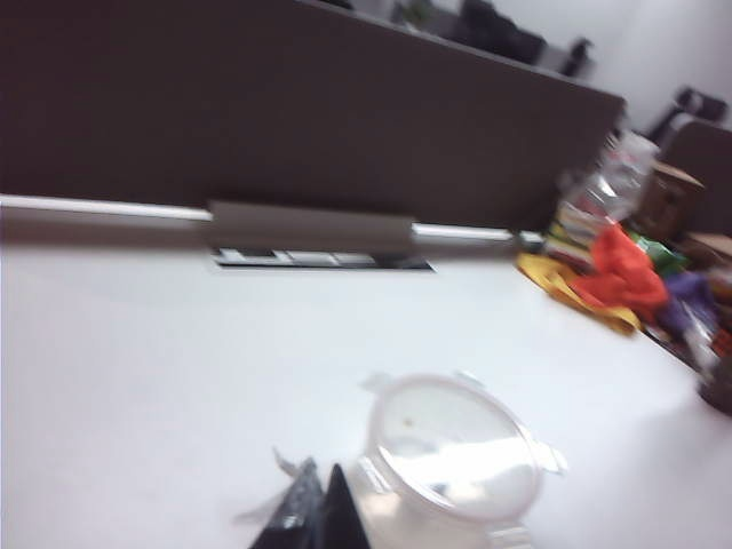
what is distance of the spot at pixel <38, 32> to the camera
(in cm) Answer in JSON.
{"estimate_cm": 57.6}

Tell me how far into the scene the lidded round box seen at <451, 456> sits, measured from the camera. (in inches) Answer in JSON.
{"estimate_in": 17.9}

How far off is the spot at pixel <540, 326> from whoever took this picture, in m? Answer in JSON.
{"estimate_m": 0.860}

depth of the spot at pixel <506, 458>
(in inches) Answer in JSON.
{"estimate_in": 18.4}

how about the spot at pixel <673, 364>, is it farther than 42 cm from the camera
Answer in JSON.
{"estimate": true}

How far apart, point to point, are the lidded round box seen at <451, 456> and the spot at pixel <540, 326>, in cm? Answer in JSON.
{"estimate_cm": 46.2}

